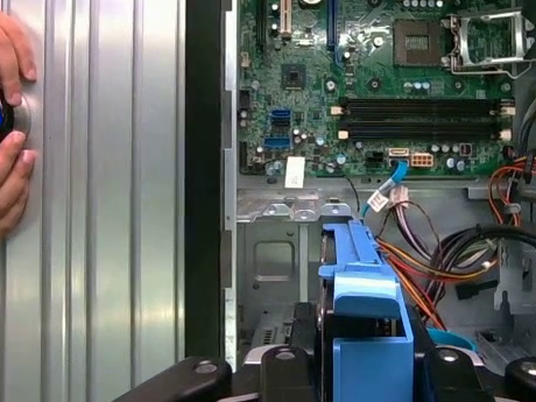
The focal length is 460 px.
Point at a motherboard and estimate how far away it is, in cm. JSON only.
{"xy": [348, 87], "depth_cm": 40.7}
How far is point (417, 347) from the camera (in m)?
0.12
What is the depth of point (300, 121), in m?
0.40
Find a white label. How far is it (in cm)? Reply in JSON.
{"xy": [295, 163], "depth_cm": 34.9}
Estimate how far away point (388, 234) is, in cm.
41.3
